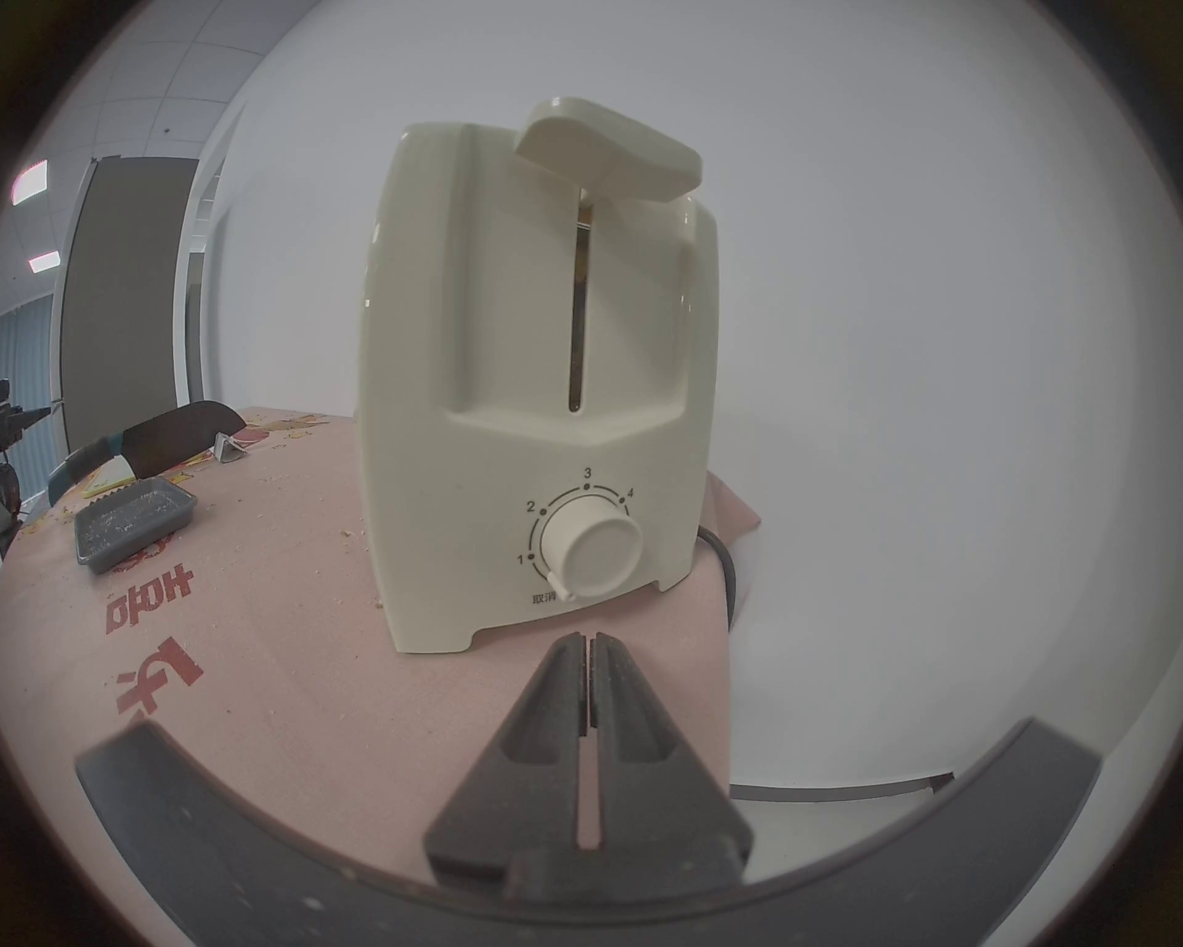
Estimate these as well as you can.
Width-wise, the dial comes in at 3.2 cm.
